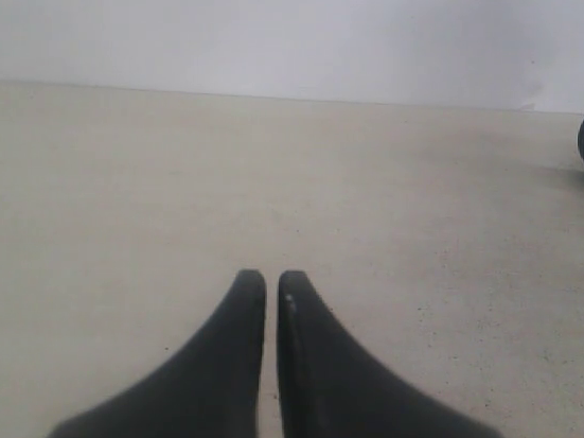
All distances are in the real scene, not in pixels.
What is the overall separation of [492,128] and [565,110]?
11.5 cm

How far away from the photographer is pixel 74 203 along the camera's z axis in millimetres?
407

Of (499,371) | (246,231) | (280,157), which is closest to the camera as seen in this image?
(499,371)

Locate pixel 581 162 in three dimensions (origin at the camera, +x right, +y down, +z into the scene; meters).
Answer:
(0.282, -0.055, 0.517)

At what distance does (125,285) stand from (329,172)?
211 mm

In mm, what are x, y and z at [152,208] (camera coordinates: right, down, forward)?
(-110, -8, 408)

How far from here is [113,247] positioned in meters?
0.368

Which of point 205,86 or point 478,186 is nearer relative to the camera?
point 478,186

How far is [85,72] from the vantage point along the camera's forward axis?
0.589 meters

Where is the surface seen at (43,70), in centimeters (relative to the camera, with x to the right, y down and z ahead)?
(-28.4, -17.0, 58.8)

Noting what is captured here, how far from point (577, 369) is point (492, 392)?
5.9 cm

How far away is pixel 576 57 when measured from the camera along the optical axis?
579mm

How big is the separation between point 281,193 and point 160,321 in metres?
0.162

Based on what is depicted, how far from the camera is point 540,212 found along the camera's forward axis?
0.441m

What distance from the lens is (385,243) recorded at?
394 millimetres

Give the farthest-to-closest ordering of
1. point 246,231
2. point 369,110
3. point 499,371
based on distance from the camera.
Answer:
1. point 369,110
2. point 246,231
3. point 499,371

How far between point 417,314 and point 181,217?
18.6 centimetres

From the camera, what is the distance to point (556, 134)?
567 mm

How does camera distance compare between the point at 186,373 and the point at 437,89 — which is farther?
the point at 437,89

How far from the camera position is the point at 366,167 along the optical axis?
482 millimetres

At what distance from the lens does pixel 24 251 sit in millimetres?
358

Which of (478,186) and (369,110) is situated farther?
(369,110)

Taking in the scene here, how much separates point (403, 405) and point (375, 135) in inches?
19.21
